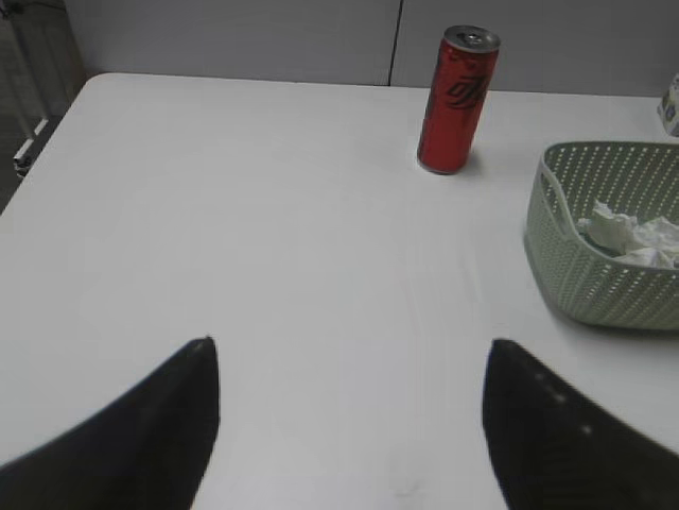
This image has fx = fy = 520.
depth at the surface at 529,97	698 mm
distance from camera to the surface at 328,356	395 mm
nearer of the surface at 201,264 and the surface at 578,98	the surface at 201,264
